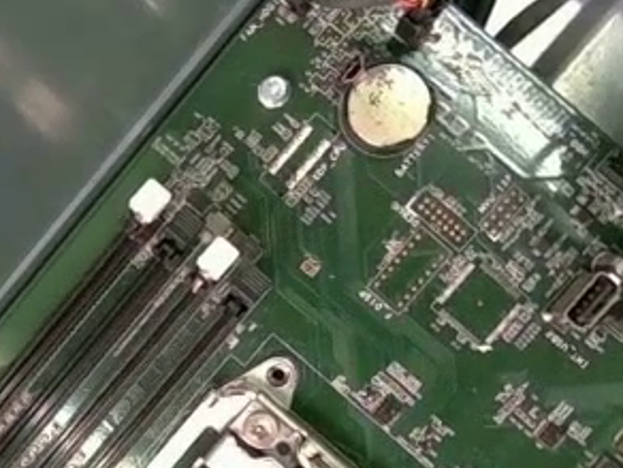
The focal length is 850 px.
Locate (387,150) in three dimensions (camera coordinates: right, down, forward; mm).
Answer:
(18, -19, 211)

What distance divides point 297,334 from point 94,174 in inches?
2.48

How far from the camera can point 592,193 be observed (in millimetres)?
216

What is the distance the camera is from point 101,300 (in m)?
0.21

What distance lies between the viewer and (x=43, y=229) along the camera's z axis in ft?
0.65

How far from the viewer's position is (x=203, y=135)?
212 millimetres

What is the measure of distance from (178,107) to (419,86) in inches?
2.30

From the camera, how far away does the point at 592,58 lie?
0.23 metres

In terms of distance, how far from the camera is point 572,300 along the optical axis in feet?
0.66

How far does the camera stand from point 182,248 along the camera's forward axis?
0.20 meters

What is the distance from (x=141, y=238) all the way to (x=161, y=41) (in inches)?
1.94

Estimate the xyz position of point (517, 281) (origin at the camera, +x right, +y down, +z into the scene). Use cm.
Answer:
(5.0, 1.2, 21.4)

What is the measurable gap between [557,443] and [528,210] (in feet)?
0.19

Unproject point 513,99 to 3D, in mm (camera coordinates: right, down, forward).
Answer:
(48, -32, 216)

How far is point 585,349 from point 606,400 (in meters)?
0.01

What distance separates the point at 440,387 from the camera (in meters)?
0.21

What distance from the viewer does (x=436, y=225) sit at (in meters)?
0.21

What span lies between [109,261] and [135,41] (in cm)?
6.1
